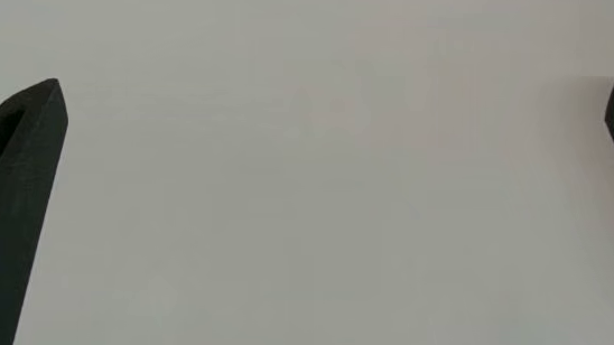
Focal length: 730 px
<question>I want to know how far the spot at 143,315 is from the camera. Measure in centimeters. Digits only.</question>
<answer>34.2</answer>
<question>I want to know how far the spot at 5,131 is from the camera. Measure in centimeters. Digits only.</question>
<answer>10.0</answer>
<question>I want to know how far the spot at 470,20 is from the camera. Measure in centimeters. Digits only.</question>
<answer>54.1</answer>
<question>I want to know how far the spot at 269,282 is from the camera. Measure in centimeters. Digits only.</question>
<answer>36.2</answer>
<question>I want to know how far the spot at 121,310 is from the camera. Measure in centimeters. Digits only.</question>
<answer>34.3</answer>
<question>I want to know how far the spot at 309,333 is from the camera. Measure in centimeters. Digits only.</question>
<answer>34.3</answer>
